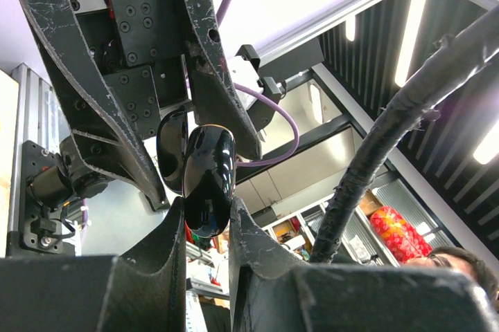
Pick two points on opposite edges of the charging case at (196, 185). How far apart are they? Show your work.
Actual size ~ 4.7 cm
Edges: (196, 128), (196, 234)
Apparent size = 234 - 128 = 106 px
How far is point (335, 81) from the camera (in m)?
4.434
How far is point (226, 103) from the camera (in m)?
0.173
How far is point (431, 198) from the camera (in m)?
3.580
